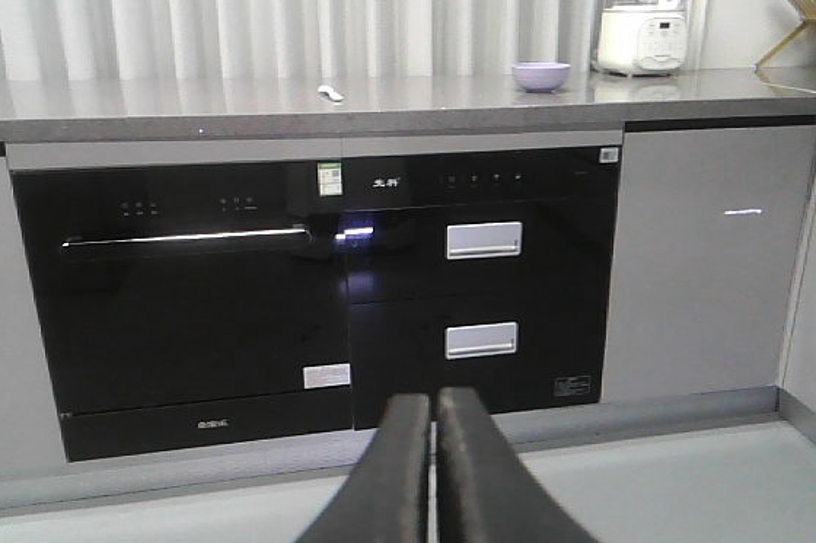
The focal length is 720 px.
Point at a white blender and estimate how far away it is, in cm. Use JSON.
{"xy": [643, 22], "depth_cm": 183.2}
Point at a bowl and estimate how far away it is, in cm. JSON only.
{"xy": [534, 76], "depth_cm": 156.2}
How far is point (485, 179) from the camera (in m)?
1.46
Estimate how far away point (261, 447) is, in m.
1.57
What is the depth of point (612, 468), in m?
1.65
